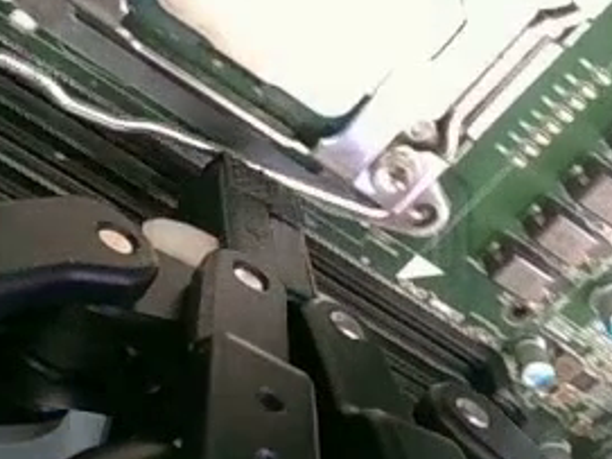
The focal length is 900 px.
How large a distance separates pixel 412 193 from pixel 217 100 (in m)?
0.039

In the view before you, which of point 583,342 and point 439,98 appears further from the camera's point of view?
point 583,342

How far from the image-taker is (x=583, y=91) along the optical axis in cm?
16.3

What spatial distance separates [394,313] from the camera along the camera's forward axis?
18.2 cm

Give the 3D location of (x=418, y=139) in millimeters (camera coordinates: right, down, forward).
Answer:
(19, -16, 161)

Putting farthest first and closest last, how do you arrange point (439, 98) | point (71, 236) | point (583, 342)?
1. point (583, 342)
2. point (439, 98)
3. point (71, 236)

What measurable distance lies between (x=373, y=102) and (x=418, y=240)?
35 millimetres

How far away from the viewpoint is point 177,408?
0.311 ft

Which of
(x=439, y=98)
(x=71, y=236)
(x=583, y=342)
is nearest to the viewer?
(x=71, y=236)

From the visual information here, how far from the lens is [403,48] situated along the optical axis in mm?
149

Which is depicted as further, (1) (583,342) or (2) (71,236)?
(1) (583,342)

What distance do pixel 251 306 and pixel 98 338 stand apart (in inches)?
0.80

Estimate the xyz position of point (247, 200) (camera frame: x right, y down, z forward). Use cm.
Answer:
(-1.0, -0.5, 14.8)

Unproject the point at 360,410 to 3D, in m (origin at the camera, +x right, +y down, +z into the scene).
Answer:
(0.006, 0.021, 0.107)

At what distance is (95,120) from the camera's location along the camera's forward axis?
15.6 centimetres

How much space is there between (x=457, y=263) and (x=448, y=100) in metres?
0.038

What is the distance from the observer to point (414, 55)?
15.0 centimetres

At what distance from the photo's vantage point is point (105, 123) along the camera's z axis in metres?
0.156

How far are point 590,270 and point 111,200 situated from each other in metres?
0.094

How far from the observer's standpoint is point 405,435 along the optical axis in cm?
10.1

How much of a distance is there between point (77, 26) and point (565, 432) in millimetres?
139

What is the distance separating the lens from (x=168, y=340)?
11.4cm
